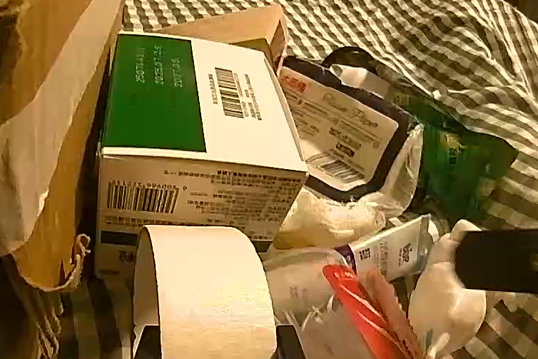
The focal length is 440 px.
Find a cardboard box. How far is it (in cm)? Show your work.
Location: (199, 133)
Opposite edges: (100, 153), (303, 162)
Size in pixels = sqrt((303 - 100)^2 + (162 - 153)^2) = 203 px
Real size ≈ 7.2 cm
Distance = focal length * real size / size in pixels = 440 * 7.2 / 203 = 15.6 cm
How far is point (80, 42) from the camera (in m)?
0.106
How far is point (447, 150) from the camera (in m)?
0.234
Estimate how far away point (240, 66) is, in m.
0.191
